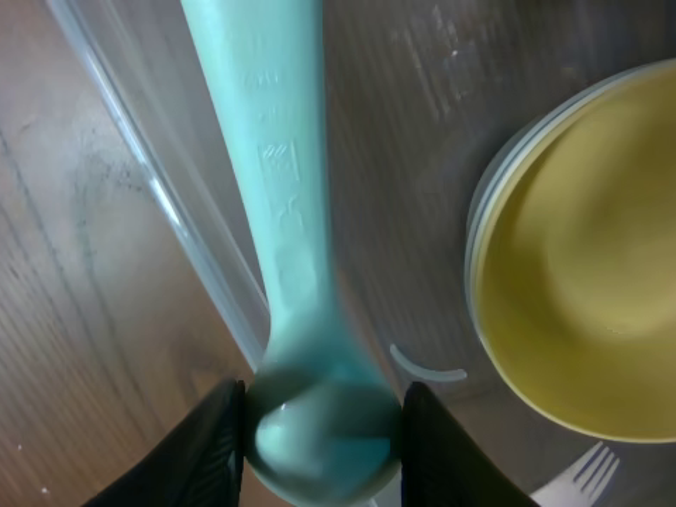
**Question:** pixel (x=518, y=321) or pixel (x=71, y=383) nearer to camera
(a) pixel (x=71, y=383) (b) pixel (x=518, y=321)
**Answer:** b

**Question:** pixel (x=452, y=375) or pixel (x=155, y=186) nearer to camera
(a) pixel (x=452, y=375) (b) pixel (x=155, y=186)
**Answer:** b

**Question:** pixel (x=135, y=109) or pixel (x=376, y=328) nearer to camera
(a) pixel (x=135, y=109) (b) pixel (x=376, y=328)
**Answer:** a

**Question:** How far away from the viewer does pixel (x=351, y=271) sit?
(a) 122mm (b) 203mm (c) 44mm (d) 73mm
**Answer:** b

